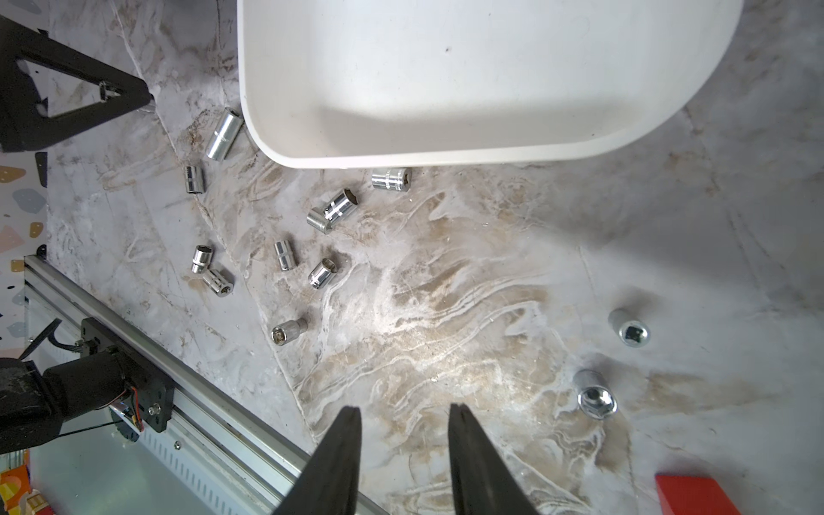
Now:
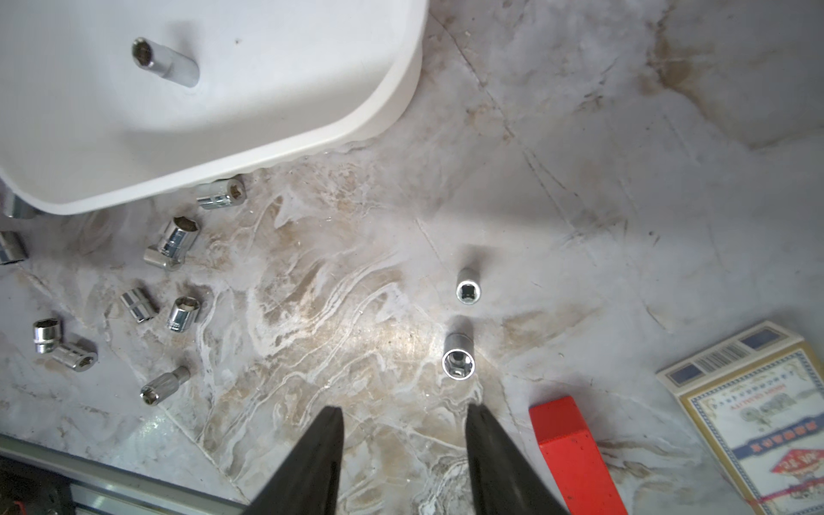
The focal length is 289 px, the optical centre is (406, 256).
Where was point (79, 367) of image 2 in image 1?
[220, 293]
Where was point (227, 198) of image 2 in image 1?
[399, 184]
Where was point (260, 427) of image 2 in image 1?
[356, 396]
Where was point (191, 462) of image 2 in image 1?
[282, 406]
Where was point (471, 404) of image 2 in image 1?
[586, 448]
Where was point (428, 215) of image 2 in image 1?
[594, 246]
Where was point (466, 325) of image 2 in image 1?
[604, 366]
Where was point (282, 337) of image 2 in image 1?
[404, 321]
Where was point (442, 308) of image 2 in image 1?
[582, 341]
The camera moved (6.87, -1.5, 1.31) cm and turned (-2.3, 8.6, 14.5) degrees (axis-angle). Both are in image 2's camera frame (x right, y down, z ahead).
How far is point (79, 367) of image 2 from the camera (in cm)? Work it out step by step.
Match in image 1: (220, 293)
Lens distortion: small
Corrected for the turn = (220, 293) rotated by (2.3, -8.6, -14.5) degrees = (170, 341)
Shift in x = 170 − 79 = 91 px
Pixels from centre = 170 − 406 = -236 px
Depth = (focal length × move right − pixels from centre × move ahead) ÷ shift = (289 × 6.87 − (-236) × 1.31) ÷ 91 = (1985.43 − (-309.16)) ÷ 91 = 2294.59 ÷ 91 = 25.2 cm
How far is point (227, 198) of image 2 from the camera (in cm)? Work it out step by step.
Match in image 1: (399, 184)
Lens distortion: small
Corrected for the turn = (399, 184) rotated by (2.3, -8.6, -14.5) degrees = (335, 180)
Shift in x = 335 − 227 = 108 px
Pixels from centre = 335 − 406 = -71 px
Depth = (focal length × move right − pixels from centre × move ahead) ÷ shift = (289 × 6.87 − (-71) × 1.31) ÷ 108 = (1985.43 − (-93.01)) ÷ 108 = 2078.44 ÷ 108 = 19.2 cm
